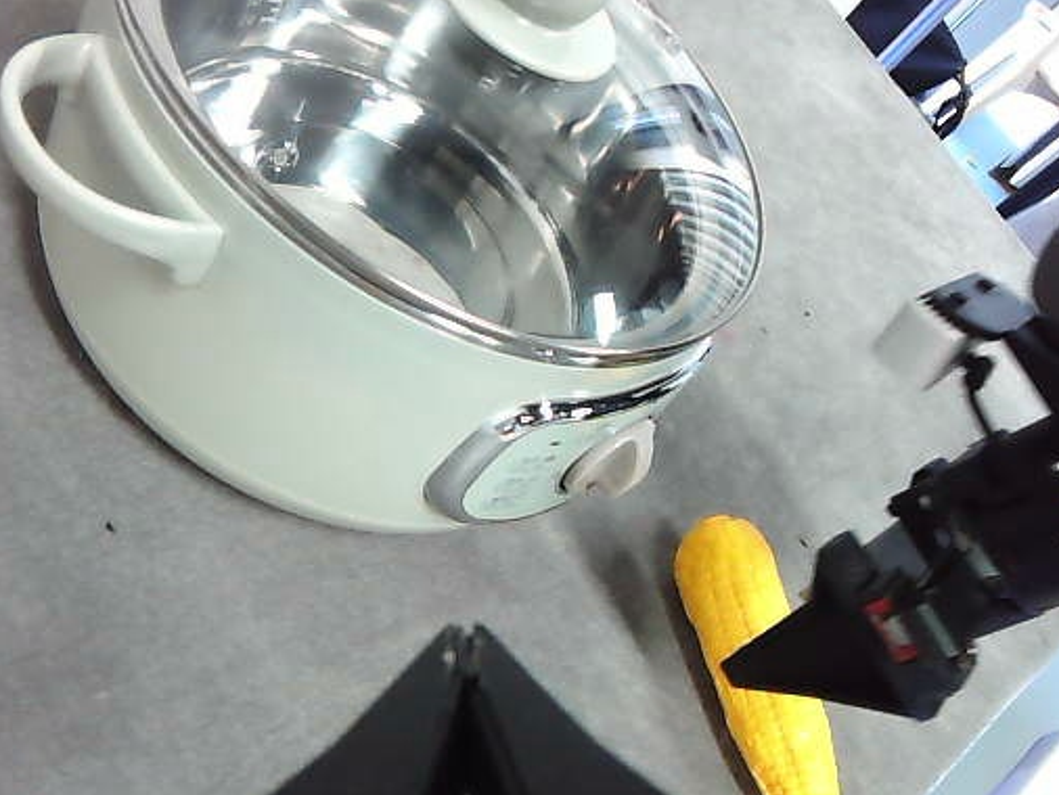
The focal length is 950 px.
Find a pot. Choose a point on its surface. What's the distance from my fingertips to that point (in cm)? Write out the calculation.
Where the fingertips would meet: at (463, 657), depth ≈ 13.3 cm
Pot: at (302, 360), depth ≈ 27.4 cm
Forward = object depth - fingertip depth = 27.4 - 13.3 = 14.1 cm
Right of the fingertips ≈ -4.7 cm
Down from the fingertips ≈ -5.7 cm
Straight-line distance = sqrt(forward^2 + right^2 + down^2) = sqrt(14.1^2 + (-4.7)^2 + (-5.7)^2) = 15.9 cm
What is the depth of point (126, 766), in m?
0.294
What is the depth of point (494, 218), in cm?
43.8
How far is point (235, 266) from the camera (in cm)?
26.0
